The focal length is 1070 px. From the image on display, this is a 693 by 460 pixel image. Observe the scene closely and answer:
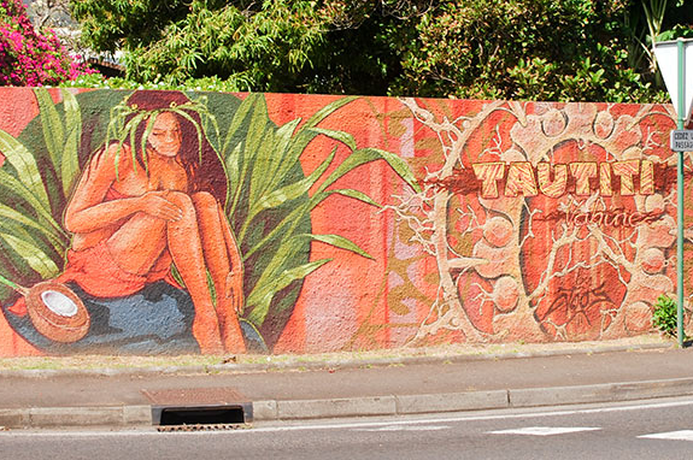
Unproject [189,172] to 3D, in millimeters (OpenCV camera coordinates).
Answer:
(-1583, -583, 10929)

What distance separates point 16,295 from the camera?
10702 millimetres

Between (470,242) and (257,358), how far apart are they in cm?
265

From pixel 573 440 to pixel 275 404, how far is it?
2595 mm

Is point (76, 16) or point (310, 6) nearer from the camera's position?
point (310, 6)

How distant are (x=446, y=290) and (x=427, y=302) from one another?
0.85 feet

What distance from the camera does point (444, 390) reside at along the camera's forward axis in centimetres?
983

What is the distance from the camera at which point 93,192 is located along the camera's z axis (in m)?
10.7

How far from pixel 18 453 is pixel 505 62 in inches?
399

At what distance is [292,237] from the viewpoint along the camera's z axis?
443 inches

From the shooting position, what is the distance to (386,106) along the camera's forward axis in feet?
37.5

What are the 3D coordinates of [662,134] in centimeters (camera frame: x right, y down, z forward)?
(377, -114, 1256)

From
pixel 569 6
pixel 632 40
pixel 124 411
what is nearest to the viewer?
pixel 124 411

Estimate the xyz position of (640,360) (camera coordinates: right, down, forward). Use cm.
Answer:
(313, 139, 1132)

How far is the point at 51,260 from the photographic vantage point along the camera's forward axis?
10715 mm

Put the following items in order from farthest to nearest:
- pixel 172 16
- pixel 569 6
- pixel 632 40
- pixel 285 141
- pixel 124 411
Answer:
pixel 172 16 → pixel 632 40 → pixel 569 6 → pixel 285 141 → pixel 124 411

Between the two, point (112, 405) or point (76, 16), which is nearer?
point (112, 405)

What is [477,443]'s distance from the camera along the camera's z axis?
8.12 meters

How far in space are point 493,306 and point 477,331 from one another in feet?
1.09

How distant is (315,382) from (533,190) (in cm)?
350

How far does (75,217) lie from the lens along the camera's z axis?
1073 cm

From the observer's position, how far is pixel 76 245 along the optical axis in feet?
35.2

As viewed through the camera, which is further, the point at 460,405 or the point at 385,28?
the point at 385,28
